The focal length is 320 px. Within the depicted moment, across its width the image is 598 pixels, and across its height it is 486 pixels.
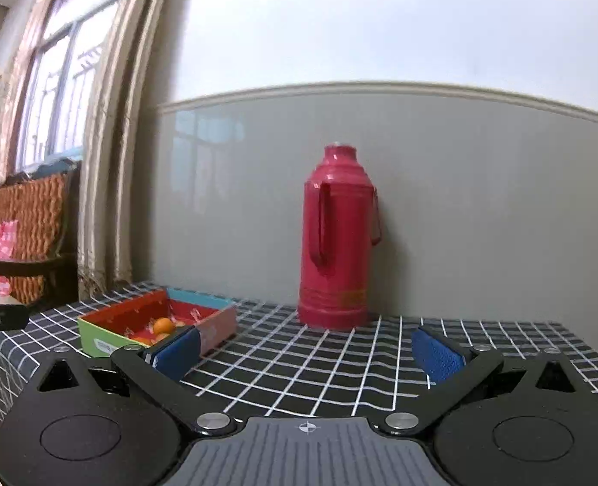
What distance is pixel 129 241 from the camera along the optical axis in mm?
891

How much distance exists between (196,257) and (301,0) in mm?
839

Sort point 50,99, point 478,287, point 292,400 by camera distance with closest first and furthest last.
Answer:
point 292,400, point 478,287, point 50,99

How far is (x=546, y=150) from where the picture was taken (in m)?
0.585

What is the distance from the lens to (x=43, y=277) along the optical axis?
32.30 inches

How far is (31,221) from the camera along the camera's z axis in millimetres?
921

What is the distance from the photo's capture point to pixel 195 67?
88.4 cm

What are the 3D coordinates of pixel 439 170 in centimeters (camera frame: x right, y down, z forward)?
(32.4, -16.8, 67.6)

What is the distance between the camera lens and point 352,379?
16.42 inches

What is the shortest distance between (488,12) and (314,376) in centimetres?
99.1

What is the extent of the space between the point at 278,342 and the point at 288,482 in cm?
52.3

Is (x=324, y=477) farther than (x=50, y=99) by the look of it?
No

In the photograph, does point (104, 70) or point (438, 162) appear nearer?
point (438, 162)

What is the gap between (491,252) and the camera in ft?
2.115

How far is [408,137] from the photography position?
2.278 feet

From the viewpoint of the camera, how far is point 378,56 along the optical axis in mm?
712

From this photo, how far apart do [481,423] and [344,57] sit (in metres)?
0.871

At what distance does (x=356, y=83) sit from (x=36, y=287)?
119.1 centimetres

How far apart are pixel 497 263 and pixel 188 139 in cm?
89.8

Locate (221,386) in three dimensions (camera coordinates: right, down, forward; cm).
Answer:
(-10.3, 18.8, 38.4)

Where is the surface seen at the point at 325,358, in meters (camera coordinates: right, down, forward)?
(0.043, 0.184, 0.489)

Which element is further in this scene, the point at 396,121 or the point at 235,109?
the point at 235,109

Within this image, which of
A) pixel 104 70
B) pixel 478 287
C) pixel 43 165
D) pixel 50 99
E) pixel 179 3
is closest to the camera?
pixel 478 287
